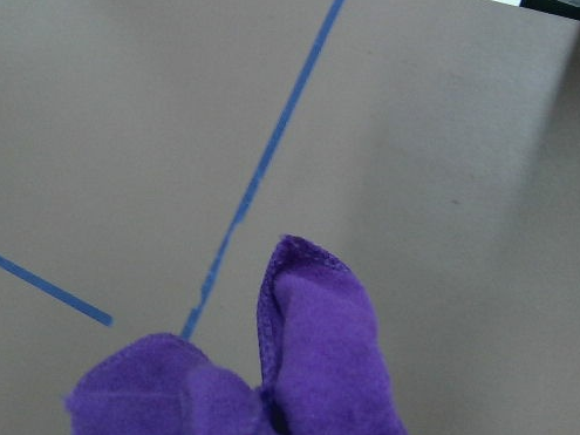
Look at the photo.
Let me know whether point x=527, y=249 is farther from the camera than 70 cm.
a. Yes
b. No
b.
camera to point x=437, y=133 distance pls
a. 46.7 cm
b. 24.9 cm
a.
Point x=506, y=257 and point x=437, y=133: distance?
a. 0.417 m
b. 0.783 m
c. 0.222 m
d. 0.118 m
d.
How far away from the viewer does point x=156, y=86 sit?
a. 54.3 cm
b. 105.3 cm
a.
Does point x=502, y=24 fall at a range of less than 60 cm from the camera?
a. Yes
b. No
a.
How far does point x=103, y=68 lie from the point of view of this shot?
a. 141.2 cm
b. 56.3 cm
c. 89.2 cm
b.
